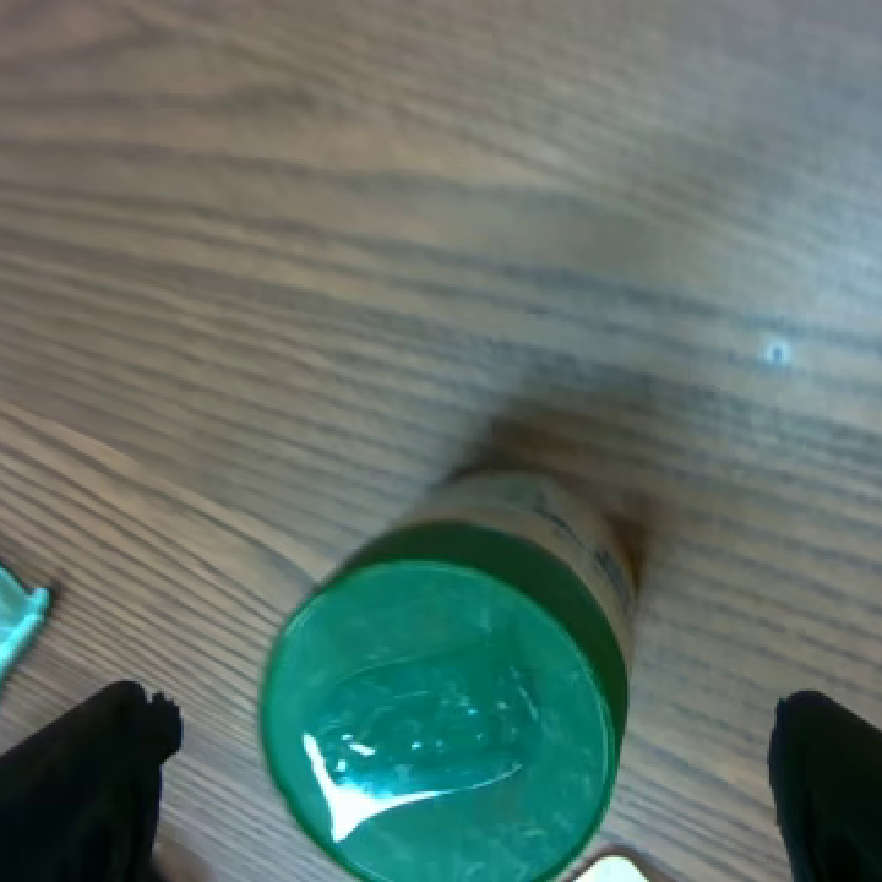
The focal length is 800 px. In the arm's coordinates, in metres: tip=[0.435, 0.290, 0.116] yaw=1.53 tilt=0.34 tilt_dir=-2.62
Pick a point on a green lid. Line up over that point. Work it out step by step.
Green lid: pixel (447, 689)
Going straight down, the gripper lands at: (529, 612)
Error right in the image ~ -0.014 m
Error up in the image ~ -0.015 m
Image right, in the arm's axes = (cos(yaw), sin(yaw)) = (cos(1.53), sin(1.53)) = (0.041, 0.999)
Image up, in the arm's axes = (-sin(yaw), cos(yaw)) = (-0.999, 0.041)
Move = error right * image right + error up * image up = -0.014 * (0.041, 0.999) + (-0.015) * (-0.999, 0.041) = (0.014, -0.015) m
Goal = tip + move = (0.435, 0.290) + (0.014, -0.015) = (0.449, 0.275) m
Distance to move = sqrt(0.014**2 + (-0.015)**2) = 0.021 m
Lined up to begin with (within 0.02 m)? 0.021 >= 0.02, so no
